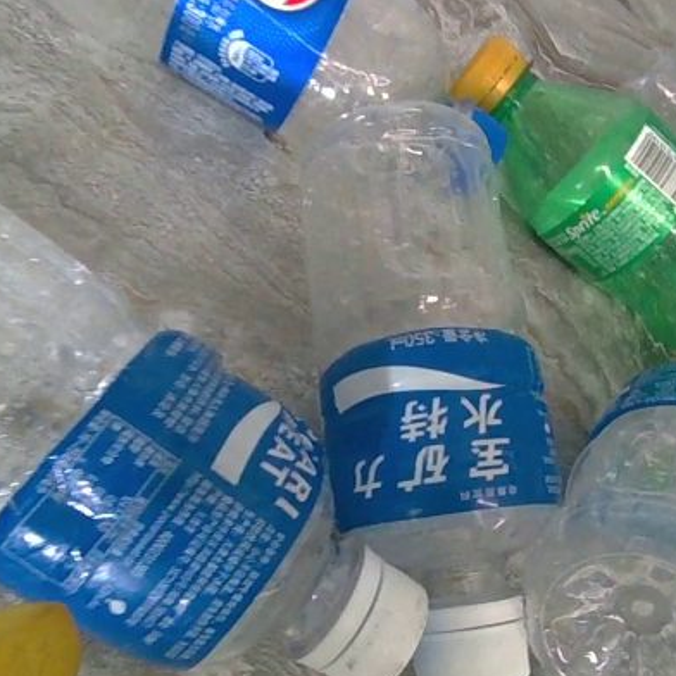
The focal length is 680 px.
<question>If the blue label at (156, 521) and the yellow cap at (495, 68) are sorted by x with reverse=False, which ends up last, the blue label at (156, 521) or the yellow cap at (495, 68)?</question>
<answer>The yellow cap</answer>
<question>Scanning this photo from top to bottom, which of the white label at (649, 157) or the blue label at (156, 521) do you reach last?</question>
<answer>The blue label</answer>
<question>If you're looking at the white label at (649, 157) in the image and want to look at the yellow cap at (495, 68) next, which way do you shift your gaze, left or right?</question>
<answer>Left</answer>
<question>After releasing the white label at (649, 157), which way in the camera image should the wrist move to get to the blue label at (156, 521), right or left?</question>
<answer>Left</answer>
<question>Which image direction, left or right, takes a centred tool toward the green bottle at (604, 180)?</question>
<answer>Right</answer>
